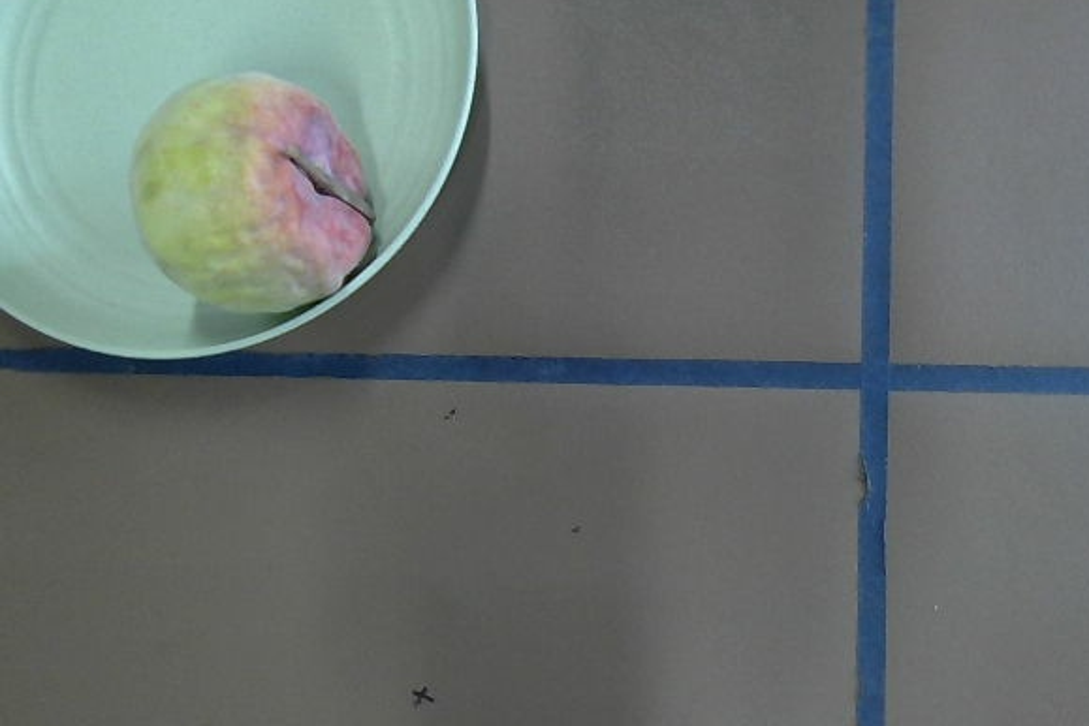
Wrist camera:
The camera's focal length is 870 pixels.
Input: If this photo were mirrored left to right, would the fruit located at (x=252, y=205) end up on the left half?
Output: No
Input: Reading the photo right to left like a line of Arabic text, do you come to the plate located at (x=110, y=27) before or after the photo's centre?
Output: After
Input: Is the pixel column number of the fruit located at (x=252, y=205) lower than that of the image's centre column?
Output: Yes
